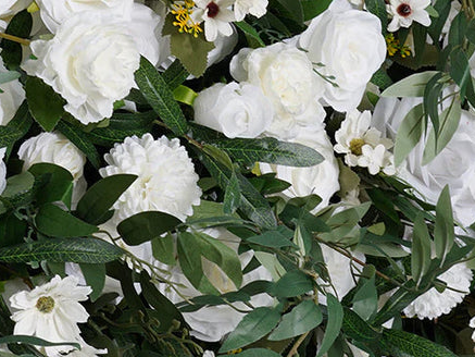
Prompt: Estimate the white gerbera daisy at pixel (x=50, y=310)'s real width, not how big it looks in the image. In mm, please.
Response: roughly 62mm

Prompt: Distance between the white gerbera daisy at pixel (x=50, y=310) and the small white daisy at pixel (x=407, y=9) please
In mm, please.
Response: roughly 457mm

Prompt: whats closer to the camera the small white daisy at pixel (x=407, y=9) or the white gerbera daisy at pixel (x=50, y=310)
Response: the white gerbera daisy

